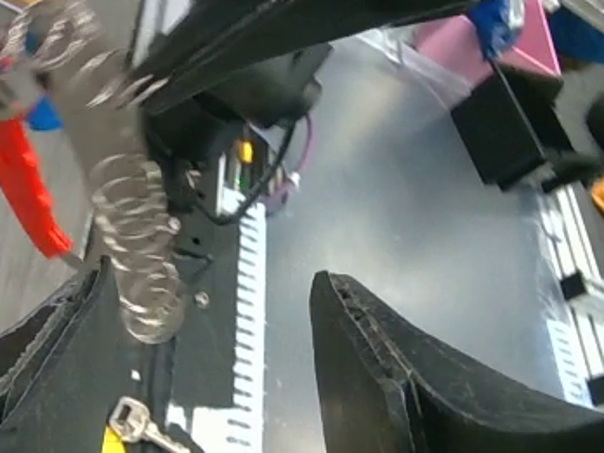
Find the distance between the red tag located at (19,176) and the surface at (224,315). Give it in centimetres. approx. 23 centimetres
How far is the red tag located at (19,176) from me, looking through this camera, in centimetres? approx. 25 centimetres
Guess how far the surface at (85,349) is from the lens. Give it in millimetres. approx. 109 millimetres
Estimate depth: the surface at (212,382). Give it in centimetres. approx. 43 centimetres
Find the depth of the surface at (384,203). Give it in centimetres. approx. 64 centimetres
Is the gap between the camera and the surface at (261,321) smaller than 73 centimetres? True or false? true
